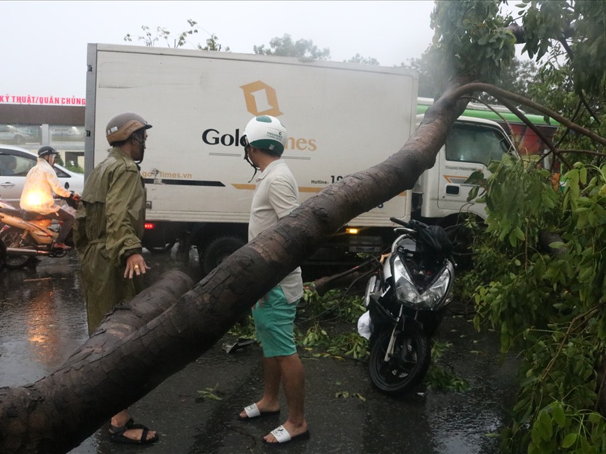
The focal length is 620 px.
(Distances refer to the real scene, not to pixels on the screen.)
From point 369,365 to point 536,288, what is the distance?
1969mm

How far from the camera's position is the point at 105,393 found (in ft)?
5.79

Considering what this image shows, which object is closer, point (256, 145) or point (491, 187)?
point (491, 187)

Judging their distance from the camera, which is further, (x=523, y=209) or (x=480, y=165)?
(x=480, y=165)

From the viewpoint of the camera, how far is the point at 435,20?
11.5 ft

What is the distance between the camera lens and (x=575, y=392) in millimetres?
2782

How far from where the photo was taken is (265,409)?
14.3 feet

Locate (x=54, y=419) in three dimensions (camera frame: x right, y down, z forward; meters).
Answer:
(-0.68, 0.53, 1.70)

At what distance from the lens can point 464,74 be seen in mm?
3454

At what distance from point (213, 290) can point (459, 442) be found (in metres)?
2.93

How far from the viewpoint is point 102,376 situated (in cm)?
176

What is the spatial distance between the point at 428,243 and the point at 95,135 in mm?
4512

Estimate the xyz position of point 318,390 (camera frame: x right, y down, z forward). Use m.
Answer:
(0.12, 1.30, 4.94)

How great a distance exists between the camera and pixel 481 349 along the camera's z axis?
6.20 meters

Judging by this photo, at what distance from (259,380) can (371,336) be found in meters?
0.99

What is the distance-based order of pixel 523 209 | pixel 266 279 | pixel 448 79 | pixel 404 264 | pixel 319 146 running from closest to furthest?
pixel 266 279
pixel 523 209
pixel 448 79
pixel 404 264
pixel 319 146

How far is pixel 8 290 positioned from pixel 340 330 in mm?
4642

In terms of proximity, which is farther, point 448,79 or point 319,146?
point 319,146

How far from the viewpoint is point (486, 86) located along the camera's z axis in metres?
2.95

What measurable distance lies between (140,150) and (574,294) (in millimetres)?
2767

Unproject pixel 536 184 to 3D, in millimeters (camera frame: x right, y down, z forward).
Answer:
(1059, -194, 2837)

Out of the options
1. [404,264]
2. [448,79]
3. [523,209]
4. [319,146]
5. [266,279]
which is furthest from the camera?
[319,146]

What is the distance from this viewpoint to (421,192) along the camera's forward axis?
365 inches
